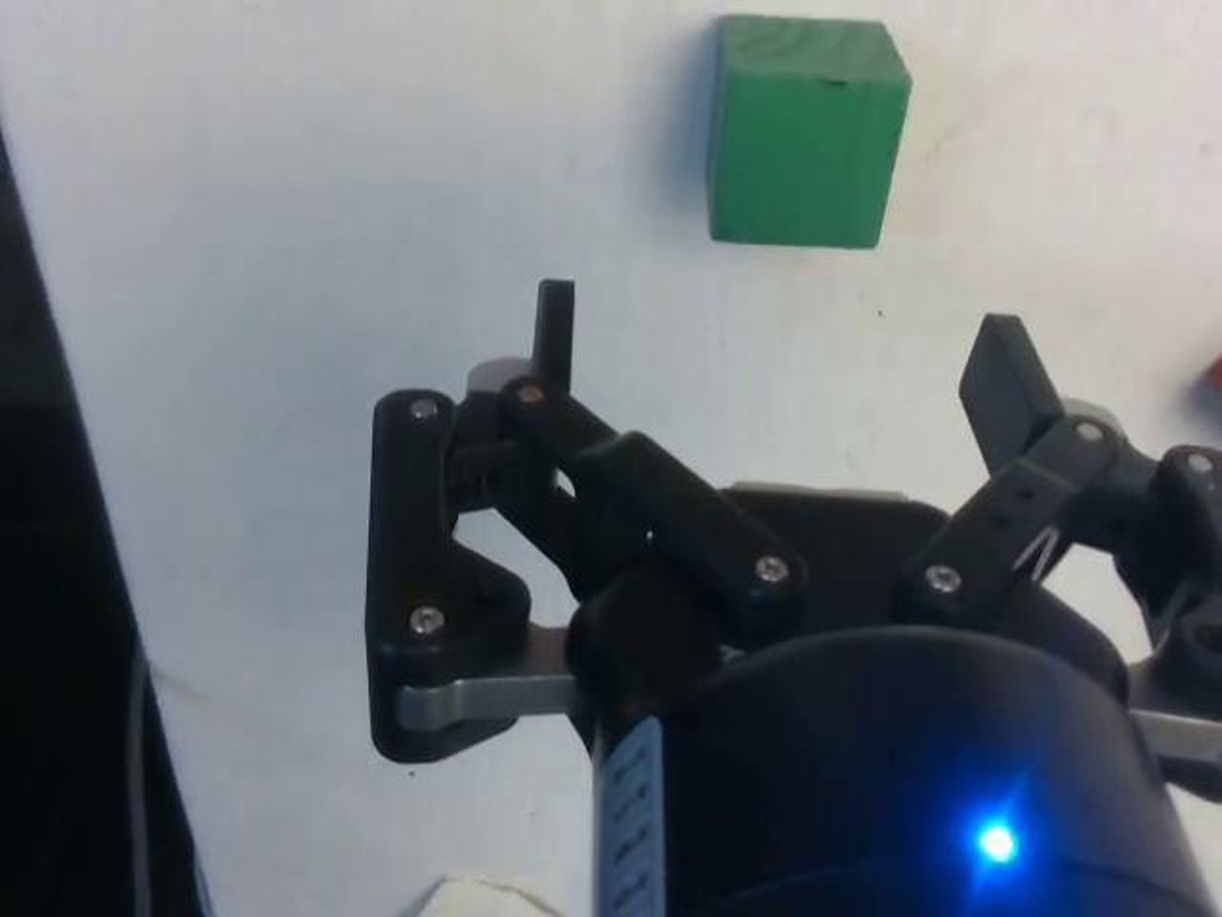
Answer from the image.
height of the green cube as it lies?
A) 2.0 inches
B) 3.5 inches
A
